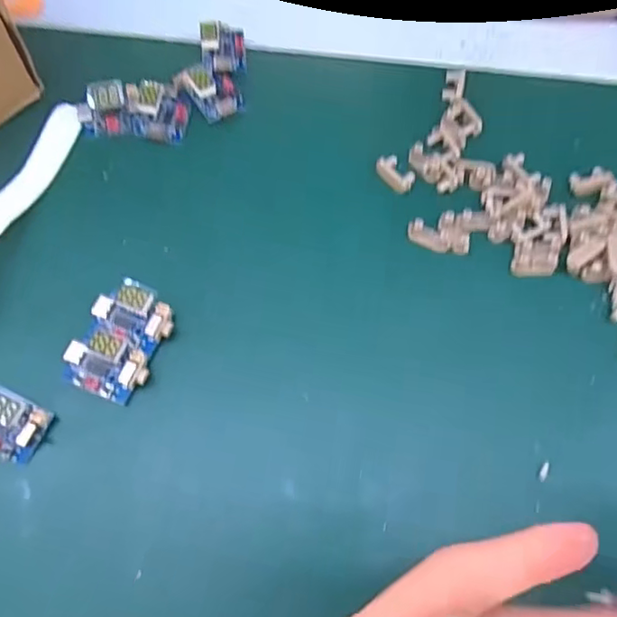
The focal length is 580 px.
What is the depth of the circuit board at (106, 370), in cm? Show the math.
Edge pixels: (70, 342), (130, 397)
Physical size: about 3.2 cm
Size in pixels = sqrt((130 - 70)^2 + (397 - 342)^2) = 81 px
Distance from the camera = focal length * physical size / size in pixels = 580 * 3.2 / 81 = 22.9 cm
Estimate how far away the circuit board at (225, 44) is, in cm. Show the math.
Edge pixels: (220, 21), (220, 72)
Physical size: about 2.6 cm
Size in pixels = 72 - 21 = 51 px
Distance from the camera = focal length * physical size / size in pixels = 580 * 2.6 / 51 = 29.6 cm
